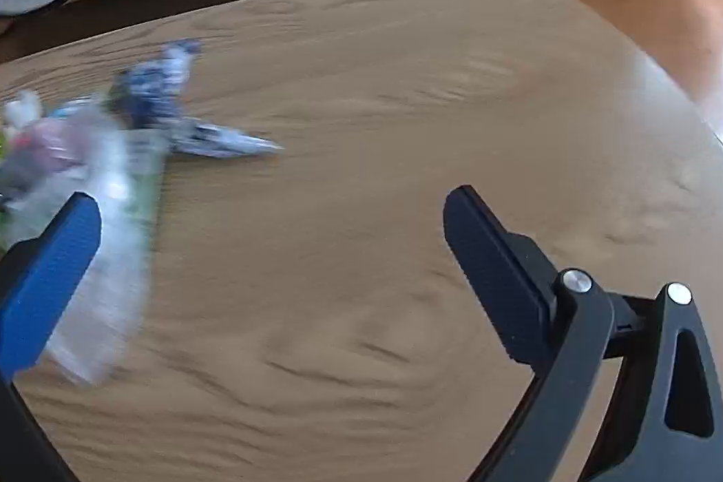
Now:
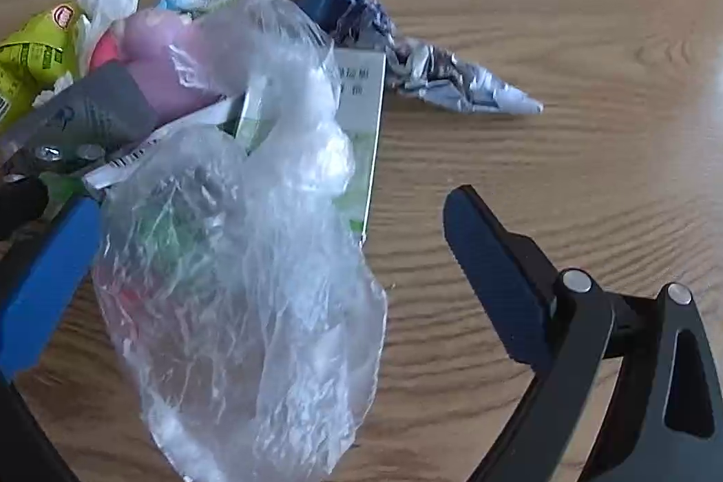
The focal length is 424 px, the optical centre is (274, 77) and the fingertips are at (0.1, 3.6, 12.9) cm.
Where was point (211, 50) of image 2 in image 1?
[77, 136]
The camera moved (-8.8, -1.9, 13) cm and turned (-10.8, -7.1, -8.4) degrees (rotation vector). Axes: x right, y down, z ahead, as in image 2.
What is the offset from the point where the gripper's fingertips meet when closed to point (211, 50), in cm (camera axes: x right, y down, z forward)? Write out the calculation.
In image 1: (77, 136)
Lens distortion: too large to triangulate
Depth ≈ 18.1 cm
Right of the camera = (x − centre x) × depth / focal length = (211 − 274) × 18.1 / 424 = -2.7 cm
Down from the camera = (y − centre y) × depth / focal length = (50 − 77) × 18.1 / 424 = -1.2 cm
Offset = (right, down, depth) − fingertips = (-2.7, -1.2, 18.1) − (0.1, 3.6, 12.9) = (-2.8, -4.8, 5.2) cm
Between the fingers? no
